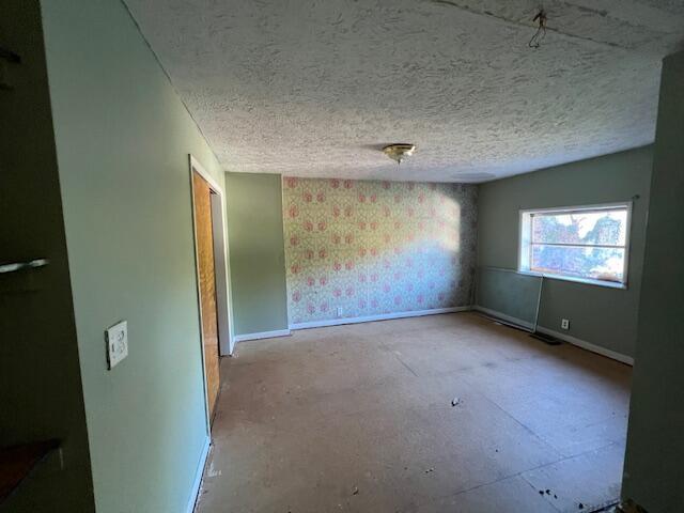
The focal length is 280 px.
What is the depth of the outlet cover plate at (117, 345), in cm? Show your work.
Endpoints: (115, 323), (117, 365)
Physical span ≈ 12.7 cm
Apparent span = √((117 − 115)² + (365 − 323)²) = 42 px
Depth = focal length × physical span / apparent span = 280 × 12.7 / 42 = 84.7 cm
